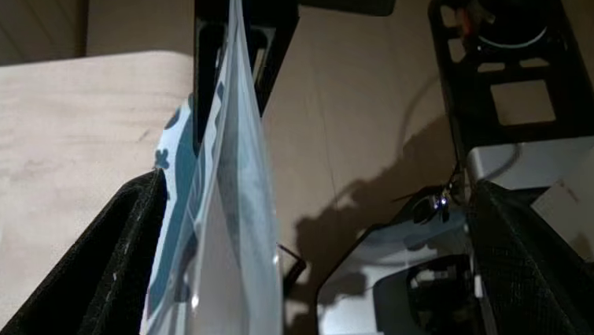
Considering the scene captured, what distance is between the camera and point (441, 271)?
91.4 cm

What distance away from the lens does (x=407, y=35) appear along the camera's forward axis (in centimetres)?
137.6

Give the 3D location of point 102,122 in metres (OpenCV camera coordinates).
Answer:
(-0.132, -0.030, 0.343)

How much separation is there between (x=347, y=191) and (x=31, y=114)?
2.903 feet

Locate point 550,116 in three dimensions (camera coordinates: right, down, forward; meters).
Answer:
(0.272, -0.054, 0.563)

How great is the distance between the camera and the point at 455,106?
0.57m

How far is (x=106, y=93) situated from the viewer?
1.160 ft

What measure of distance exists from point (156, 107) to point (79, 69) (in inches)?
2.63

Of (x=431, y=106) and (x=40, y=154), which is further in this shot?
(x=431, y=106)

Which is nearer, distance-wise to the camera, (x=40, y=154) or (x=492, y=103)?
(x=40, y=154)

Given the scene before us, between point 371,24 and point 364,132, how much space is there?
0.33 meters

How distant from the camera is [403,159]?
1.22m

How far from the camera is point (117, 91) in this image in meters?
0.35

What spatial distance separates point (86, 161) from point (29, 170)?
37mm

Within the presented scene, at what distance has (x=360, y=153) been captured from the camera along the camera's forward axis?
1220 millimetres

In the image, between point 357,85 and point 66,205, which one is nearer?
point 66,205

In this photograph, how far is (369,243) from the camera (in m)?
0.86
